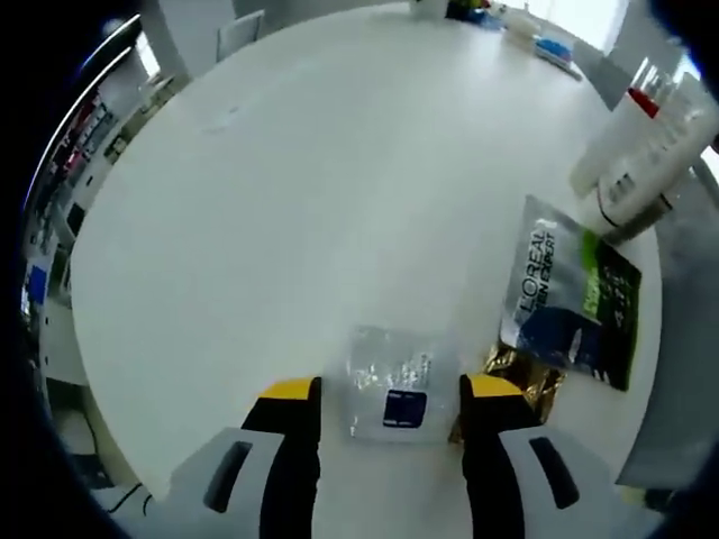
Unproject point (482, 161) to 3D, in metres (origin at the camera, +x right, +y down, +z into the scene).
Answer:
(0.085, -0.097, 0.171)

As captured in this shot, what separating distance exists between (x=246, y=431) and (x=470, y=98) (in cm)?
34.0

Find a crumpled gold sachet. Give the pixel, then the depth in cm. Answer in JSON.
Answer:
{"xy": [526, 375], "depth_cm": 11.8}

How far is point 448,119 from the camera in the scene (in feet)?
0.626

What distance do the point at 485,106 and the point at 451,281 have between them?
223 mm

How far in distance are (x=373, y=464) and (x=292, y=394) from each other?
2.72 inches

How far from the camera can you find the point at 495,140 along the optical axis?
7.12 inches

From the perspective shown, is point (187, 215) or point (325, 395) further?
point (187, 215)

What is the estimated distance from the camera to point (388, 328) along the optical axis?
0.132m

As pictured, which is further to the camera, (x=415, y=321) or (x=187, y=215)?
(x=187, y=215)

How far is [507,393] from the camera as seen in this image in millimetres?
79

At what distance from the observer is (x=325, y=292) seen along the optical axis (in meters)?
0.139

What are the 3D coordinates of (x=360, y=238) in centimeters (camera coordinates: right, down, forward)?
(-1.4, -2.4, 15.0)

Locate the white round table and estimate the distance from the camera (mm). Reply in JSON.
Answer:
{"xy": [303, 191], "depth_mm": 164}

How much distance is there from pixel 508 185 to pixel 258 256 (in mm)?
196

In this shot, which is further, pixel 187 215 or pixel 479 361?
pixel 187 215

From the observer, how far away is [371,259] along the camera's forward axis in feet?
0.476

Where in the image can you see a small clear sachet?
(389, 383)

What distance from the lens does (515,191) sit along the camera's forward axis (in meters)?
0.161

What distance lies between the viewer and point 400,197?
15.9 cm

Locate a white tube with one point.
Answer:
(629,146)
